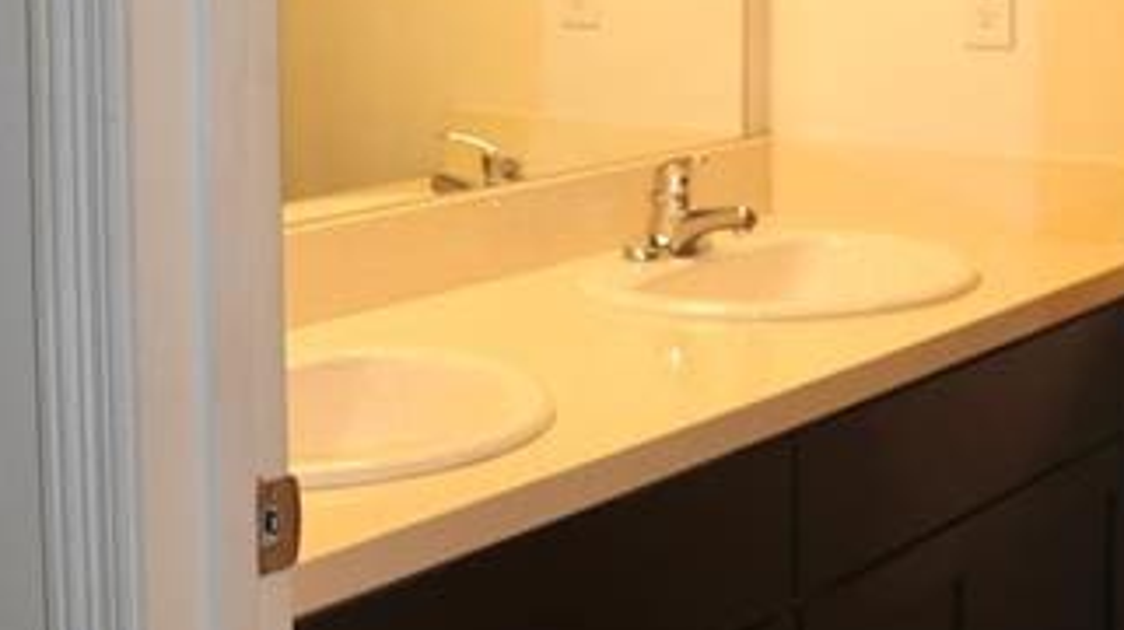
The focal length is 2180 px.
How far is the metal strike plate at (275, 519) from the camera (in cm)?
120.0
